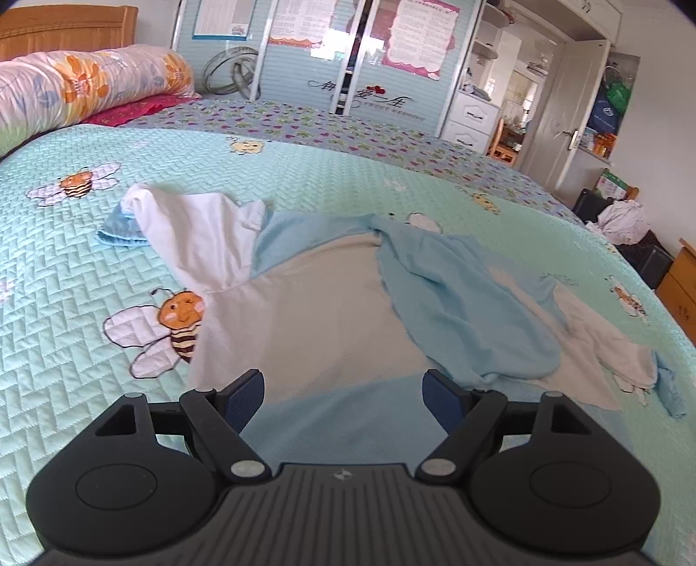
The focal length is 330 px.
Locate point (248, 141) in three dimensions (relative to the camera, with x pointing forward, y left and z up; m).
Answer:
(0.659, 0.216, 0.354)

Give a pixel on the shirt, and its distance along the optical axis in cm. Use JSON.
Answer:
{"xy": [313, 314], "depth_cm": 27.9}

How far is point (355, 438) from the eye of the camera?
0.196 m

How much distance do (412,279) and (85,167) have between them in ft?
1.958

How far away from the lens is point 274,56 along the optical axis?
174.1 centimetres

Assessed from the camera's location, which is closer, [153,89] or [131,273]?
[131,273]

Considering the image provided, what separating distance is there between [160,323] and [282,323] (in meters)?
0.105

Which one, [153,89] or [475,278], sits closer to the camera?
[475,278]

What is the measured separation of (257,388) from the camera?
0.126 metres

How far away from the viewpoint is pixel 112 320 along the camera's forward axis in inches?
8.81

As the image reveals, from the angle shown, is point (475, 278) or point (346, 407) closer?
point (346, 407)

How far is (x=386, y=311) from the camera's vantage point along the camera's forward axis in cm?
30.4

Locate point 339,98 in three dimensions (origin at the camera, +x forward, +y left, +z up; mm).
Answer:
(1960, 18, 1379)

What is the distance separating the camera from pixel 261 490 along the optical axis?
0.175 feet

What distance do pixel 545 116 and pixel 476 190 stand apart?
258.0 centimetres

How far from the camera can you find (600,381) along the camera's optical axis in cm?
28.8

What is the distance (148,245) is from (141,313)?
0.104m

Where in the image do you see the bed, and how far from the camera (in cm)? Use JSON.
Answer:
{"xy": [65, 282], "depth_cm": 23.3}

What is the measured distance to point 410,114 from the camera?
2.012 meters
